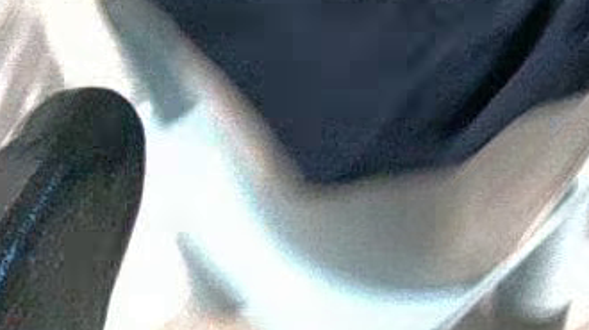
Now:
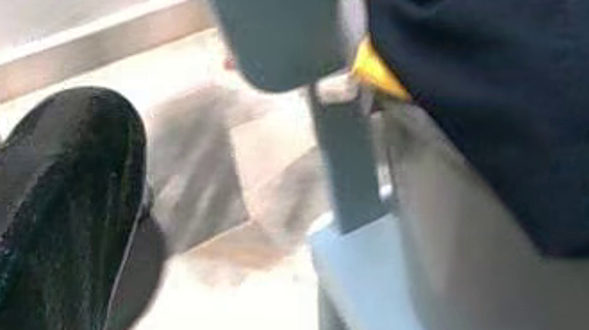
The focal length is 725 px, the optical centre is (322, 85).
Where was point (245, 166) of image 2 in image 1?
[70, 57]
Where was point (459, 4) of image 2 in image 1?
out of view
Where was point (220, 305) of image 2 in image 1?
hidden
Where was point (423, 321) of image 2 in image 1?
[262, 211]
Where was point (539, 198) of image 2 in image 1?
[298, 104]
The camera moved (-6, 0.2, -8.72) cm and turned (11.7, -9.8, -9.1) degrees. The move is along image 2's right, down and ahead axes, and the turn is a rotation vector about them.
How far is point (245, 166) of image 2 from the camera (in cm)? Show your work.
Same point in image 1: (70, 57)
Lens distortion: small
Without the rotation = (70, 57) rotated by (-11.7, 9.8, 9.1) degrees = (197, 175)
Disparity in x = 197 - 245 = -48 px
Pixels from centre = 197 - 322 = -125 px
Depth = (focal length · move right - pixels from centre · move ahead) / disparity = (725 · (-6) - (-125) · (-8.72)) / (-48) = (-4350 - 1090) / (-48) = -5440 / (-48) = 113.3 cm
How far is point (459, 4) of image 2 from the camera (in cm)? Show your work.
Same point in image 1: out of view, so can't triangulate
Estimated depth ≈ 33.8 cm
